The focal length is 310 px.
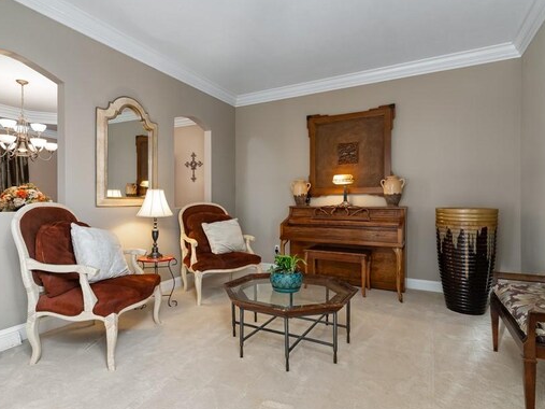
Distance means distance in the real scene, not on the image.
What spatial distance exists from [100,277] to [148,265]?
82cm

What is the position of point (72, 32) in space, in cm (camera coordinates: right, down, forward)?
(-176, -151, 266)

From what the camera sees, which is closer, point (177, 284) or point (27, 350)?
point (27, 350)

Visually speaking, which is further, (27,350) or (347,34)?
(347,34)

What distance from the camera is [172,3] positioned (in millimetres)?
2558

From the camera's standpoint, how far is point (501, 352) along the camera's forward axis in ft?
7.34

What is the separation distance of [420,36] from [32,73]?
4.73m

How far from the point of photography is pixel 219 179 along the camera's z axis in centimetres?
464

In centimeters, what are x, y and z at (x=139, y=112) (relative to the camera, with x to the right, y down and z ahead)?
(-143, -99, 328)

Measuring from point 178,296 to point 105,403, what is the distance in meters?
1.80

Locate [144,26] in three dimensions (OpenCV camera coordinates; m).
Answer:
(-1.22, -1.69, 2.89)

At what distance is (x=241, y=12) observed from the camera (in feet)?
8.83

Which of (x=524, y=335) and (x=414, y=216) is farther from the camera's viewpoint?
(x=414, y=216)

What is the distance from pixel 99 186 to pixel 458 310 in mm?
3580

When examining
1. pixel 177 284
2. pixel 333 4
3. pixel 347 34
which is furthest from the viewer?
pixel 177 284

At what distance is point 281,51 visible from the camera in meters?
3.42

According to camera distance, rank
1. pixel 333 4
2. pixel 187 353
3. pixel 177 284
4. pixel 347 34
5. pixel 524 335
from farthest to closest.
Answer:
pixel 177 284 → pixel 347 34 → pixel 333 4 → pixel 187 353 → pixel 524 335

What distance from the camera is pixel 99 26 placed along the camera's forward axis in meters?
2.80

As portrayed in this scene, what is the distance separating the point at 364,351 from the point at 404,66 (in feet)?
10.7

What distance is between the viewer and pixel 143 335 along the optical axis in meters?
2.44

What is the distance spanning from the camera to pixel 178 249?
3.88 meters

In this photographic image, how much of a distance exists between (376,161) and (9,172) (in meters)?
6.84

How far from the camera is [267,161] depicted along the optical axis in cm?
475
